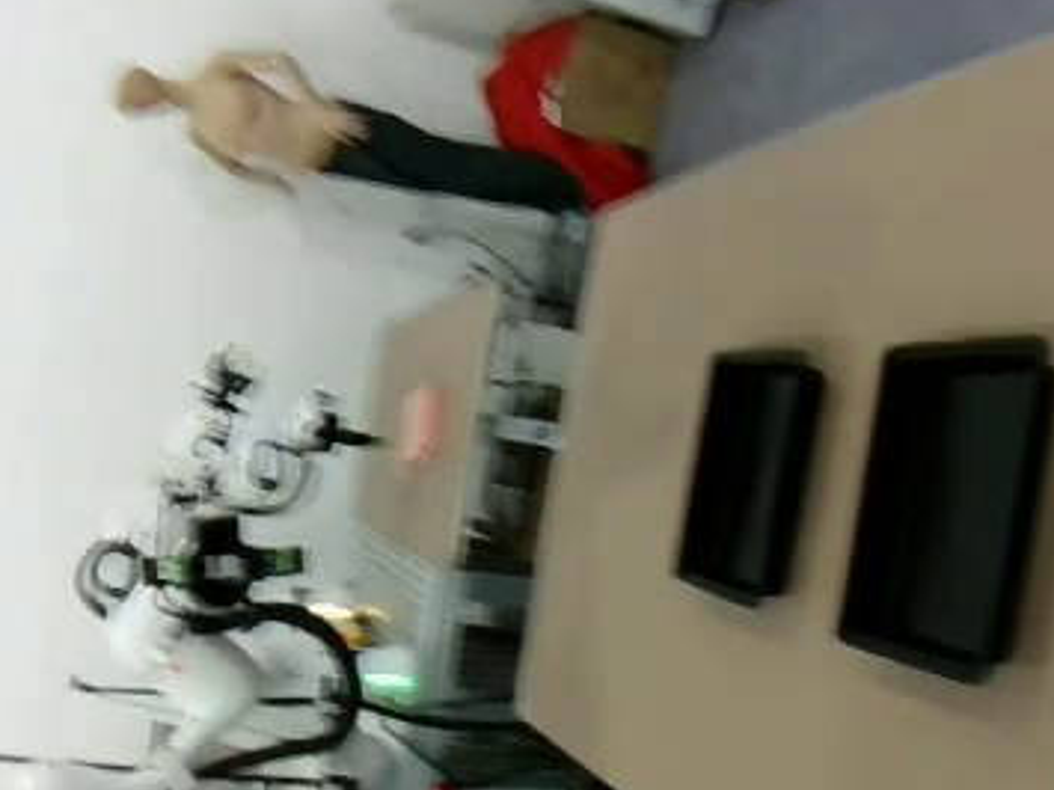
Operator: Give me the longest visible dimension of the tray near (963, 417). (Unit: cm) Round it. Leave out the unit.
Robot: 19
